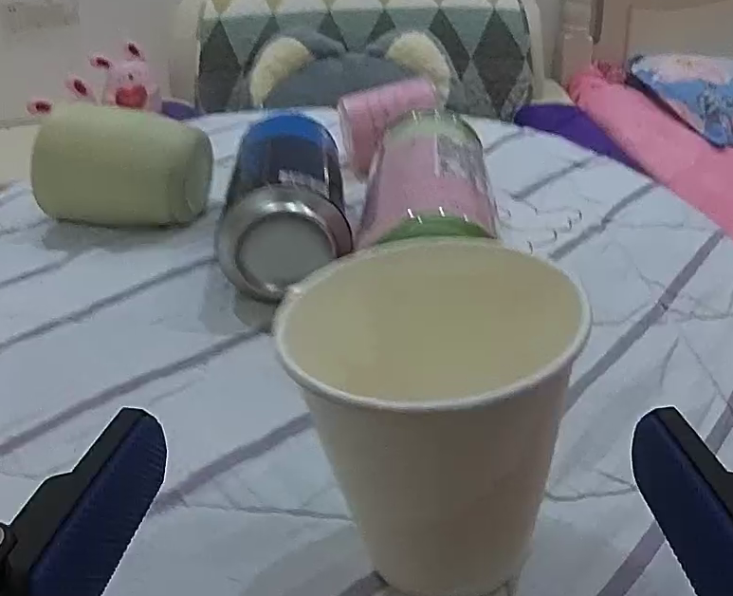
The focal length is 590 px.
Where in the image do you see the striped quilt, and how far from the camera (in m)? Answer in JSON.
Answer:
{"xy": [48, 373], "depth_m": 0.232}

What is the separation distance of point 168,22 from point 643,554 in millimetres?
1369

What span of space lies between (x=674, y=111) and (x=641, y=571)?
107.8cm

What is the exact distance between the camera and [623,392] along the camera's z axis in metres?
0.219

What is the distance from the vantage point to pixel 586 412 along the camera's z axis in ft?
0.696

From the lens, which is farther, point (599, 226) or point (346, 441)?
point (599, 226)

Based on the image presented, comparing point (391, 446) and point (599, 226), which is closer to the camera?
point (391, 446)

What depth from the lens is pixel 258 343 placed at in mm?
256

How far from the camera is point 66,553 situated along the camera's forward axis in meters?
0.070

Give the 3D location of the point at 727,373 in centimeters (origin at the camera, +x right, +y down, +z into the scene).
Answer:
(15.9, 3.7, 22.2)

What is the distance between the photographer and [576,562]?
159mm

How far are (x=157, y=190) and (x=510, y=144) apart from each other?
0.909 feet

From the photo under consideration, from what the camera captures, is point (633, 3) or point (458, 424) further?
point (633, 3)

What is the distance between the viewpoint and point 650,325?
254 millimetres

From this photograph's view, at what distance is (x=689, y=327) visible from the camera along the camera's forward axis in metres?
0.250

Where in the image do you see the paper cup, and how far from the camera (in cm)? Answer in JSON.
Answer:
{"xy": [437, 430], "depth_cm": 10.8}

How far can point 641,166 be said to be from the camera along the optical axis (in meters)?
0.849

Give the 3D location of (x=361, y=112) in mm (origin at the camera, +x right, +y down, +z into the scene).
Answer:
(-4, -126, 384)

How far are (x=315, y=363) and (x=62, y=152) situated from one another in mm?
264
